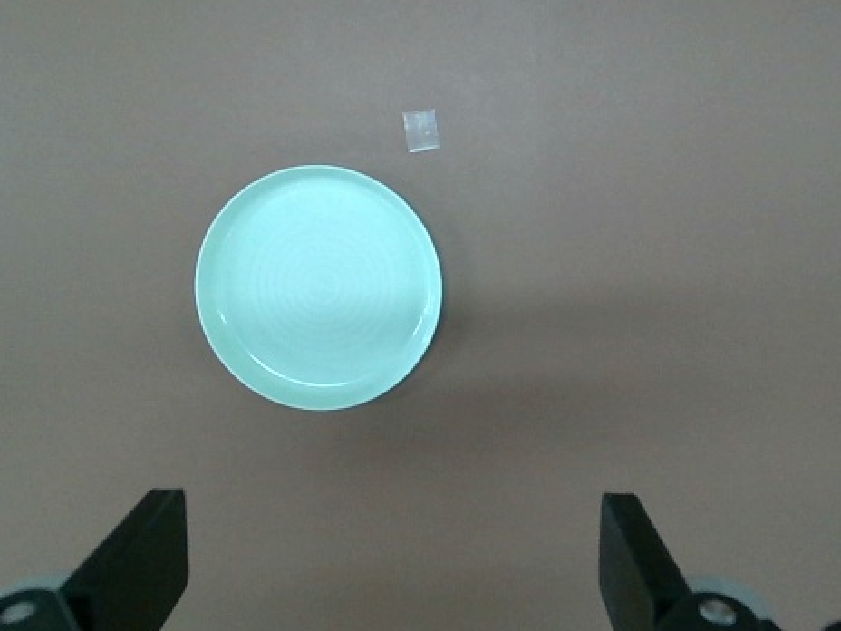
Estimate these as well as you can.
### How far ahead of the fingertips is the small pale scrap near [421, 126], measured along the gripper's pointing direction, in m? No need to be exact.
Around 0.37 m to go.

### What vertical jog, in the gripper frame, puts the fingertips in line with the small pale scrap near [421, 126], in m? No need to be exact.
It's 0.12 m up.

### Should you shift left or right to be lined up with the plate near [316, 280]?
Hmm, left.

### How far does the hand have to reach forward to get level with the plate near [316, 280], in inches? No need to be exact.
The plate near [316, 280] is 15 in ahead.

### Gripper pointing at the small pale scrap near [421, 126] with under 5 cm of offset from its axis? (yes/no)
No

